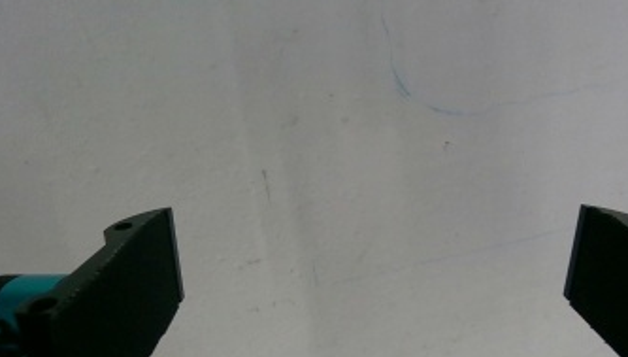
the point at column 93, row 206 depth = 18.2 cm
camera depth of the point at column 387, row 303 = 21.0 cm
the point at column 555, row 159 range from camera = 19.7 cm
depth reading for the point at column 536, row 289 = 21.8 cm
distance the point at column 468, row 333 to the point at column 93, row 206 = 20.1 cm
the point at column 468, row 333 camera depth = 22.1 cm
